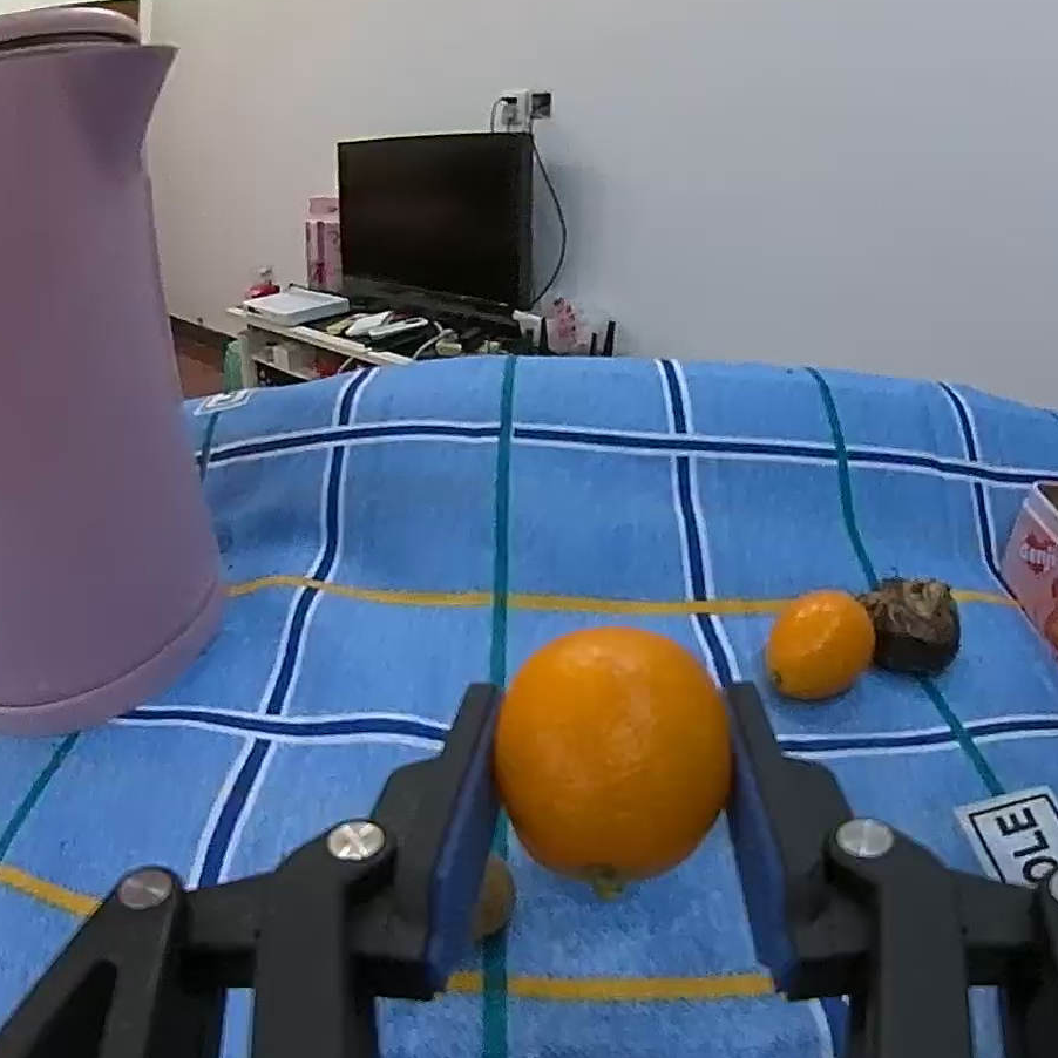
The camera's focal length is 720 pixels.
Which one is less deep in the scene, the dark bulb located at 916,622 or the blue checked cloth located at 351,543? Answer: The dark bulb
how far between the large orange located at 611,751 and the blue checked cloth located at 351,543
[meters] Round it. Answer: 0.23 m
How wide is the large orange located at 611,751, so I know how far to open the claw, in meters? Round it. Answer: 0.03 m
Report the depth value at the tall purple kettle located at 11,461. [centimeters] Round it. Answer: 16 cm
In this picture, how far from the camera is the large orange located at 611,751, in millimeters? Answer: 92 mm
